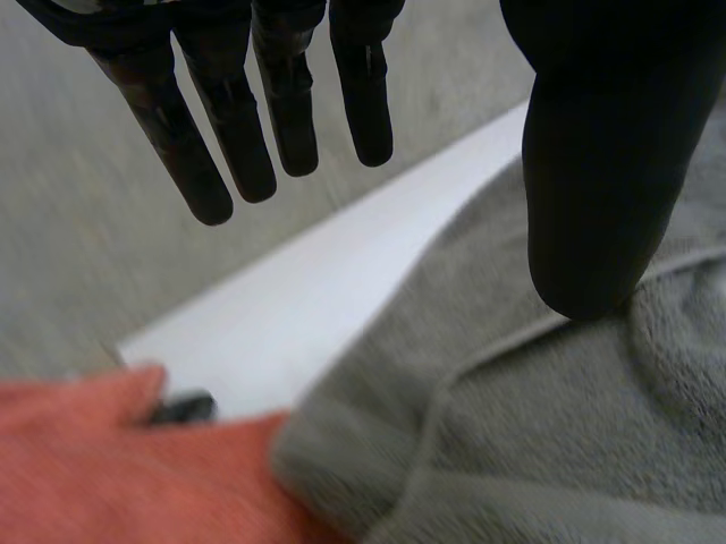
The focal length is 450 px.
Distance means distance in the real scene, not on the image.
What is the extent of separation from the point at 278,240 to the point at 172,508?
0.504 m

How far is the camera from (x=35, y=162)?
52.1cm

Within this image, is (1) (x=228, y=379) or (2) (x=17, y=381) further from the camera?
(2) (x=17, y=381)

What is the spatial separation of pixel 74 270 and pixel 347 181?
39.1cm

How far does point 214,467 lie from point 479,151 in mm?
548

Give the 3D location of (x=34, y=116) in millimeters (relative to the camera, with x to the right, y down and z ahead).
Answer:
(-380, -185, 509)

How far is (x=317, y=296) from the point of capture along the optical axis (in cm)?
45.7

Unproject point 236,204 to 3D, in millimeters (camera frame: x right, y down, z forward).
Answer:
(-180, -101, 627)

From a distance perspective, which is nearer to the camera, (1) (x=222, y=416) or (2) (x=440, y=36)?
(1) (x=222, y=416)

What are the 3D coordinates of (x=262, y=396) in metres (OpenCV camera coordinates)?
(-0.079, 0.093, 0.345)

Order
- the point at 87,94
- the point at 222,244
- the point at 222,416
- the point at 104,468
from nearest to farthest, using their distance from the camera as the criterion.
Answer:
the point at 104,468, the point at 222,416, the point at 87,94, the point at 222,244

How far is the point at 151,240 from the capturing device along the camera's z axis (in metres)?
0.594

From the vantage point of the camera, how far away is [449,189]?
1.815 ft

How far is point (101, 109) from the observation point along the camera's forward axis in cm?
53.3

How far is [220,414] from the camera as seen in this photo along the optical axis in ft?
1.145

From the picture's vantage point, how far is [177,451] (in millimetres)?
241

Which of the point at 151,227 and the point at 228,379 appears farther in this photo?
the point at 151,227

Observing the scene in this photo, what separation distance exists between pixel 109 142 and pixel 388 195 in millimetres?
369

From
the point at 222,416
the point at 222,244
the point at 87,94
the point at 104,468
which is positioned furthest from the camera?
the point at 222,244

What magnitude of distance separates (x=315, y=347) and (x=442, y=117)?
1.636ft

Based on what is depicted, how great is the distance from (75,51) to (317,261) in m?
0.368

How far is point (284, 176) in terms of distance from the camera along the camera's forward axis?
0.644 meters

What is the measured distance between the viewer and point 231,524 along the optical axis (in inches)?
7.09
